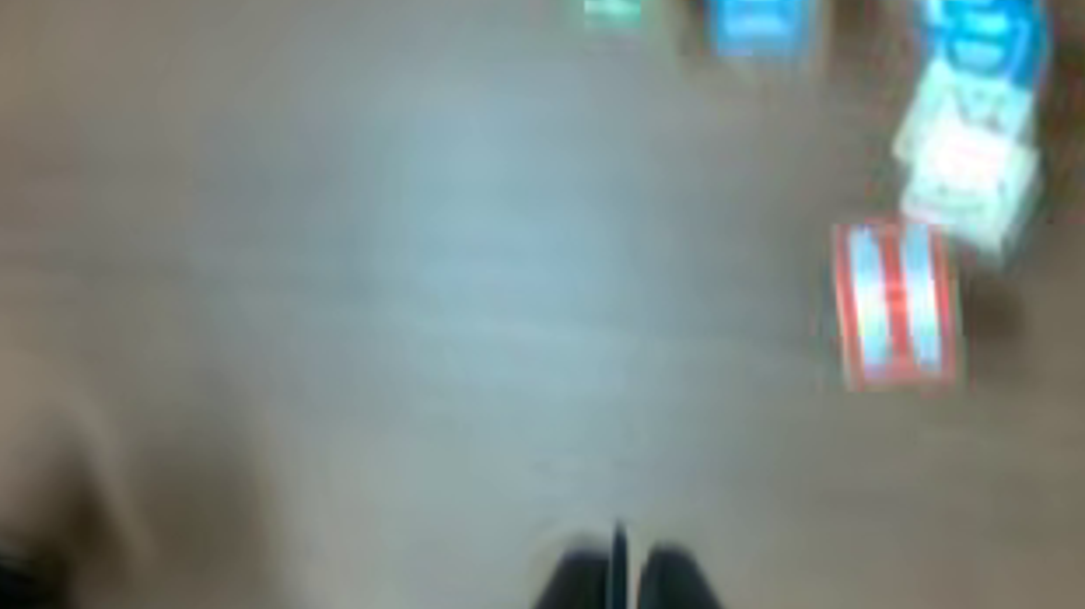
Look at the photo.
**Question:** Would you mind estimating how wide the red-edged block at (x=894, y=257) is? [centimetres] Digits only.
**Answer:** 3.1

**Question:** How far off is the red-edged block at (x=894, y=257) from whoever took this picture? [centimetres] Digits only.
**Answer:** 31.1

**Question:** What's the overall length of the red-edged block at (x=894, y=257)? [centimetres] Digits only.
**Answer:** 4.4

